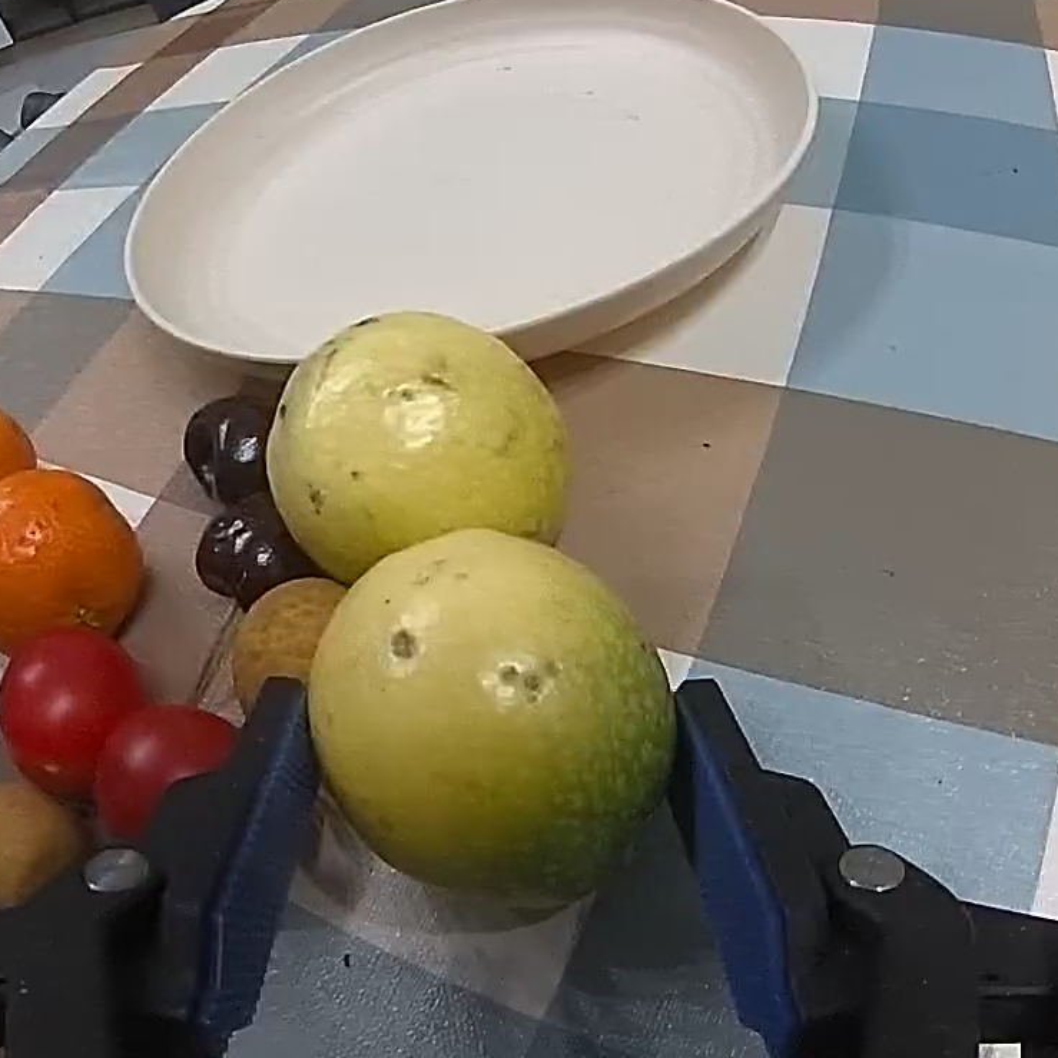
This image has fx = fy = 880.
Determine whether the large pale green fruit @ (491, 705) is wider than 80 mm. no
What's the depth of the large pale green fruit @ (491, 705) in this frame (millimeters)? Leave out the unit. 97
